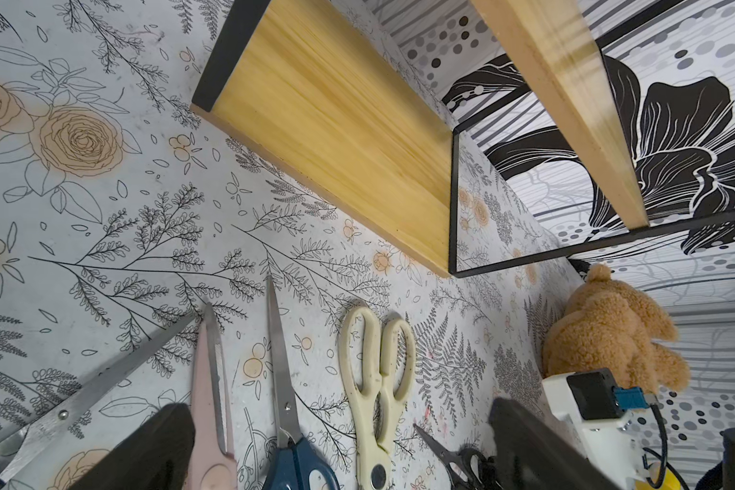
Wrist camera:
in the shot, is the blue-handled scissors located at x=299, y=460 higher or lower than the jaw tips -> lower
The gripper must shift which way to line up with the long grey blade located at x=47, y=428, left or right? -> left
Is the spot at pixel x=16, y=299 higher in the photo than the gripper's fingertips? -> yes
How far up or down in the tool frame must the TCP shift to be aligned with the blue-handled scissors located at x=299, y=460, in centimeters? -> 11.9 cm down
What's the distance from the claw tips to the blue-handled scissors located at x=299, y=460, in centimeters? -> 13.3 cm
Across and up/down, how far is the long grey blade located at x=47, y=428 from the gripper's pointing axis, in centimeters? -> 12.4 cm left / 4.6 cm down
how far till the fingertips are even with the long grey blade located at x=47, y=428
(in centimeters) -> 2.7 cm
